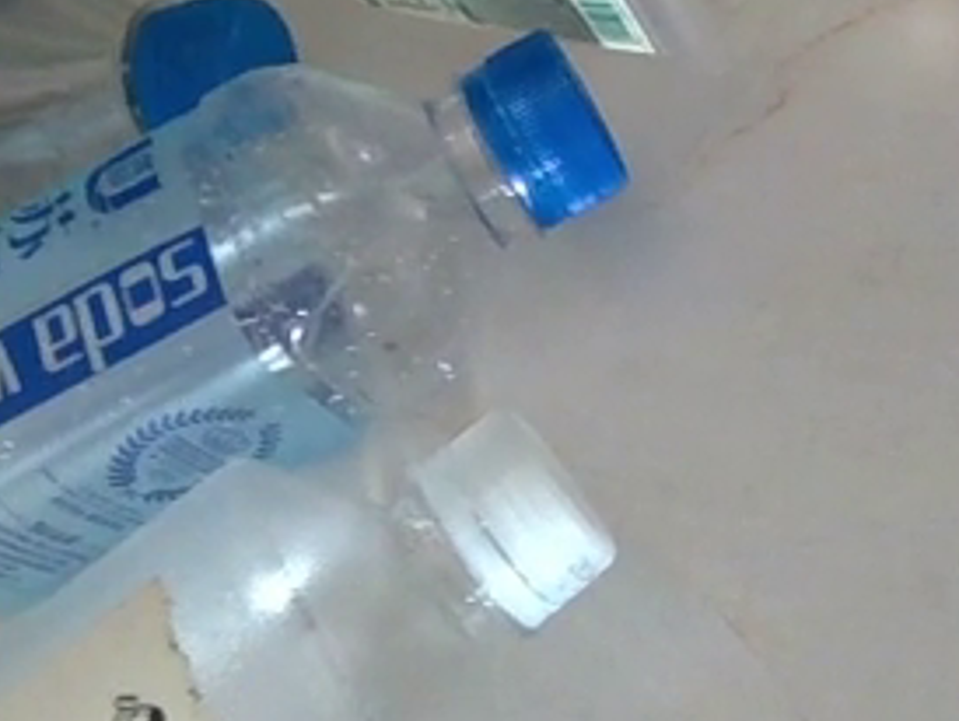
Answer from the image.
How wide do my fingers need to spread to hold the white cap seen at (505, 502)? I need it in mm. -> Probably around 19 mm.
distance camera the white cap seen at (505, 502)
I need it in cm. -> Close to 20 cm.
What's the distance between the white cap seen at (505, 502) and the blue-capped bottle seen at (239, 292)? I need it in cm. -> Close to 5 cm.
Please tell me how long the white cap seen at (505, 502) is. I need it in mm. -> Somewhere around 29 mm.
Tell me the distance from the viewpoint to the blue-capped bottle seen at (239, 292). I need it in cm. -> I'd estimate 22 cm.
